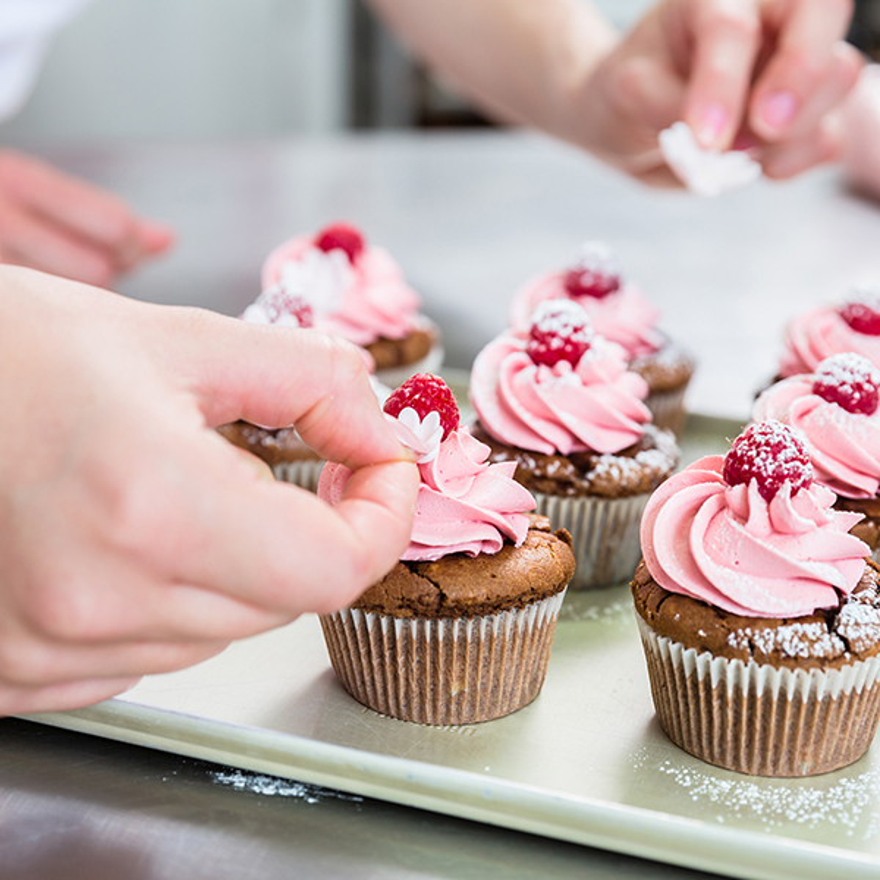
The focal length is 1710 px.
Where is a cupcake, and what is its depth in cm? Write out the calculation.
Location: (453, 583)
Edges: (448, 723), (451, 392)
Size in pixels = sqrt((451 - 448)^2 + (723 - 392)^2) = 331 px
Actual size: about 9.0 cm
Depth = focal length * actual size / size in pixels = 1710 * 9.0 / 331 = 46.5 cm
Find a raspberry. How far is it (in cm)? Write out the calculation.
Location: (769, 459)
Edges: (726, 455), (811, 465)
Size in pixels = sqrt((811 - 726)^2 + (465 - 455)^2) = 86 px
Actual size: about 2.2 cm
Depth = focal length * actual size / size in pixels = 1710 * 2.2 / 86 = 43.7 cm
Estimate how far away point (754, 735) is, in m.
0.448
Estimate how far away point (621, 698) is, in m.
0.472
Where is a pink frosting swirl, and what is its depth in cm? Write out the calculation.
Location: (750, 543)
Edges: (641, 522), (861, 569)
Size in pixels = sqrt((861 - 641)^2 + (569 - 522)^2) = 225 px
Actual size: about 5.9 cm
Depth = focal length * actual size / size in pixels = 1710 * 5.9 / 225 = 44.8 cm
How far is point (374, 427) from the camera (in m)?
0.383
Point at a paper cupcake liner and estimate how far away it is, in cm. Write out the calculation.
Location: (442, 660)
Edges: (333, 663), (547, 660)
Size in pixels = sqrt((547 - 333)^2 + (663 - 660)^2) = 214 px
Actual size: about 5.8 cm
Depth = focal length * actual size / size in pixels = 1710 * 5.8 / 214 = 46.3 cm
